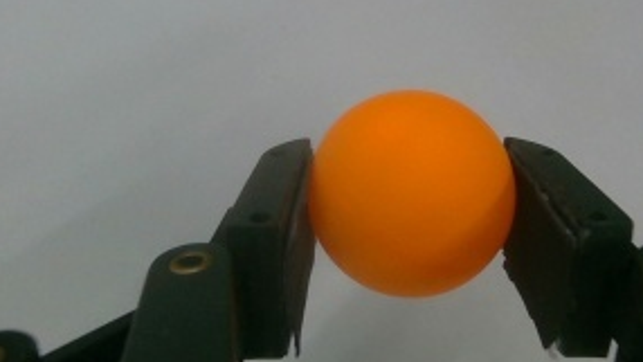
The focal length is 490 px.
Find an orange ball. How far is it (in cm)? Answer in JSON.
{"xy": [410, 205], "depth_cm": 6.9}
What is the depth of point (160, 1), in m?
0.23
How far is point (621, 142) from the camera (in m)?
0.24
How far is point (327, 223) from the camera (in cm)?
8.0
